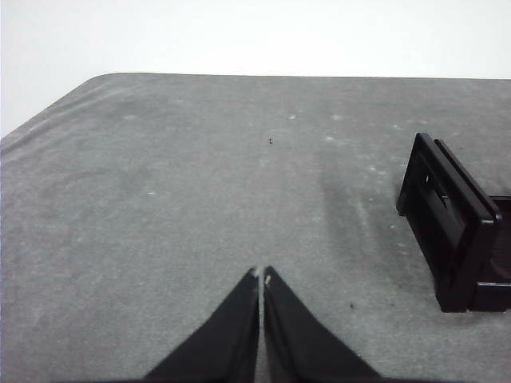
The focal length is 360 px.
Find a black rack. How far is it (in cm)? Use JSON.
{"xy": [460, 225], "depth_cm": 24.6}
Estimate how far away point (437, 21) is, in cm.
62.3
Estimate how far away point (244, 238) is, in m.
0.313
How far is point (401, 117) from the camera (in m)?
0.530
